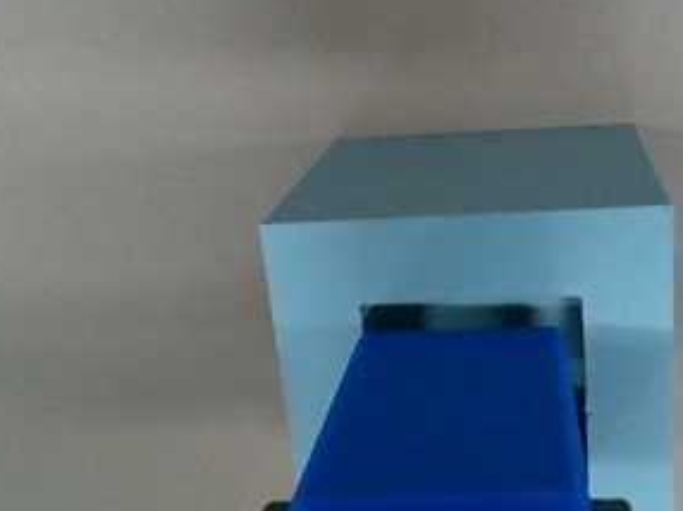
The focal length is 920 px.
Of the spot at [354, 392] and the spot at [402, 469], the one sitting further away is the spot at [354, 392].
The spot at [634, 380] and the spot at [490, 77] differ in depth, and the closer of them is the spot at [634, 380].
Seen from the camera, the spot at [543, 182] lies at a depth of 0.209 m.
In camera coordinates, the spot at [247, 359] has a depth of 0.309 m.
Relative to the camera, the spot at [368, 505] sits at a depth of 0.140 m.
